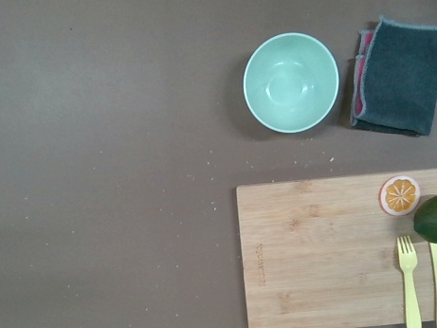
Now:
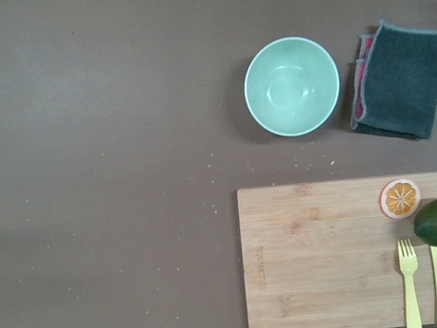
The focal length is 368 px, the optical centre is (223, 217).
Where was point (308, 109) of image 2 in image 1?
[307, 105]
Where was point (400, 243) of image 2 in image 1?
[400, 240]
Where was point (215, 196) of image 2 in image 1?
[214, 193]
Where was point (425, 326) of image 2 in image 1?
[424, 323]
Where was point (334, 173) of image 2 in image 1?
[333, 169]
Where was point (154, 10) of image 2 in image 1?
[153, 6]
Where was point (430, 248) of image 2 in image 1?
[430, 245]
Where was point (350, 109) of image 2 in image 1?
[349, 105]
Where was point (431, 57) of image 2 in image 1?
[431, 53]
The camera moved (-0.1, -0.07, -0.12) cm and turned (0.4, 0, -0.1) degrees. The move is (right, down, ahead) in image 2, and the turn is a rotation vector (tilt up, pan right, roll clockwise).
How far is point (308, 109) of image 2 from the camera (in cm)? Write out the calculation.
Same point in image 1: (307, 105)
Lens distortion: small
Without the rotation = (307, 105) rotated by (-0.4, 0, 0.1) degrees = (307, 108)
Shift in x = 307 - 308 = -1 px, too small to triangulate
Depth by eye ≈ 49.3 cm
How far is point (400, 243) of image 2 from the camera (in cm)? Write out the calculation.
Same point in image 1: (400, 240)
Lens distortion: small
Without the rotation = (400, 240) rotated by (-0.4, 0, 0.1) degrees = (400, 243)
Shift in x = 400 - 400 = 0 px, too small to triangulate
Depth by eye ≈ 53.6 cm
